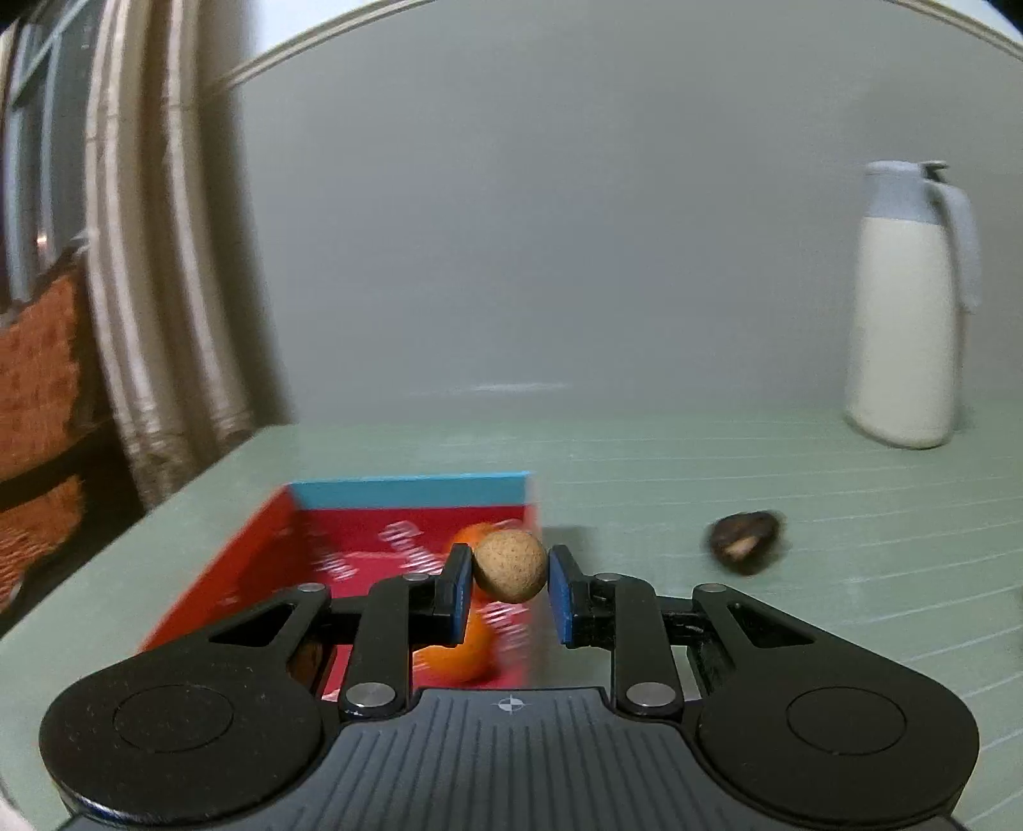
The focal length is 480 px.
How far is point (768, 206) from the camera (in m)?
0.406
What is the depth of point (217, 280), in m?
0.577
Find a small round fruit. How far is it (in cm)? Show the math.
Pixel: (509, 560)
Opposite edges: (510, 530), (510, 602)
Apparent size = 602 - 530 = 72 px
Actual size ≈ 2.0 cm
Depth = focal length × actual size / apparent size = 480 × 2.0 / 72 = 13.3 cm
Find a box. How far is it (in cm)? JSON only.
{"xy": [346, 535], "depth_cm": 30.6}
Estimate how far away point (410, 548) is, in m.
0.304
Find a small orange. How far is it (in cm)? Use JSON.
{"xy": [452, 665], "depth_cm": 19.6}
